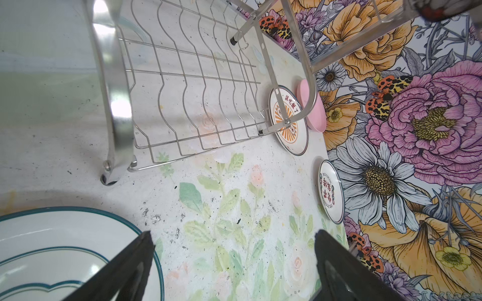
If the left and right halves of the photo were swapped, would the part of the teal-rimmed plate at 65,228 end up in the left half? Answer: No.
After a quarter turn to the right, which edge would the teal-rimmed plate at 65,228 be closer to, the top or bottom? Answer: Top.
